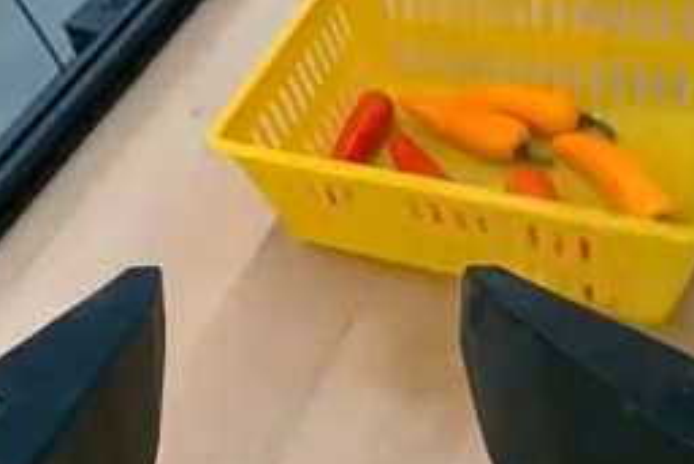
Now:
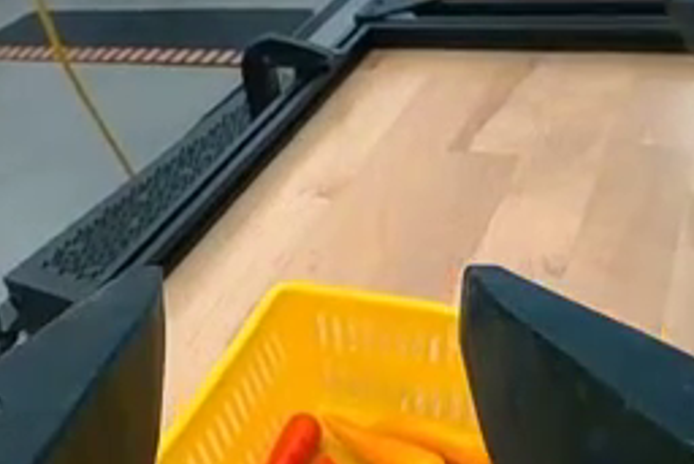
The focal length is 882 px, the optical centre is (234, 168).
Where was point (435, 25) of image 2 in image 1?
out of view
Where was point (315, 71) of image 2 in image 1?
out of view
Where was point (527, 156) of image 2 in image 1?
out of view
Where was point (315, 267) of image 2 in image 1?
out of view
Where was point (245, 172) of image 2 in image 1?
out of view
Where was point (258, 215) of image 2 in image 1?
out of view
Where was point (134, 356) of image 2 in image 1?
on the gripper
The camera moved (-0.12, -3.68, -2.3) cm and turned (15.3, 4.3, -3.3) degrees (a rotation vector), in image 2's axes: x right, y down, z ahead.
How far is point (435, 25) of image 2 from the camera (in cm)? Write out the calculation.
Match in image 1: out of view, so can't triangulate
Estimated depth ≈ 69.9 cm
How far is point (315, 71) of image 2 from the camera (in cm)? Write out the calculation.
Match in image 1: out of view, so can't triangulate
Estimated depth ≈ 66.5 cm
